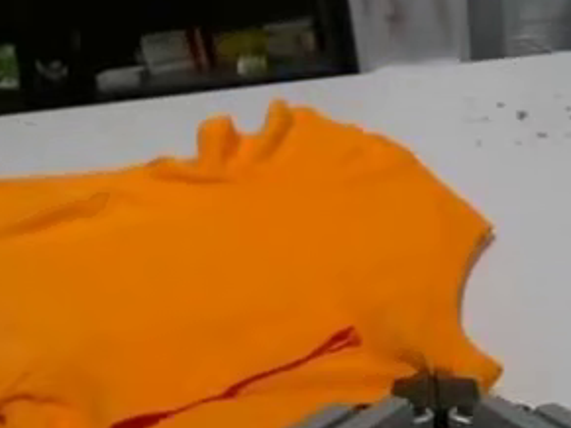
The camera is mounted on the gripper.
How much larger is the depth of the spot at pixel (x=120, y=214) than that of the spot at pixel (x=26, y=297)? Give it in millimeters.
67 millimetres
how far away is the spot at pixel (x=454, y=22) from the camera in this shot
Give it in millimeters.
1606 millimetres
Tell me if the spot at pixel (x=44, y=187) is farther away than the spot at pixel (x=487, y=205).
yep
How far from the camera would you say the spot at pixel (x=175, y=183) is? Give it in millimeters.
507 millimetres
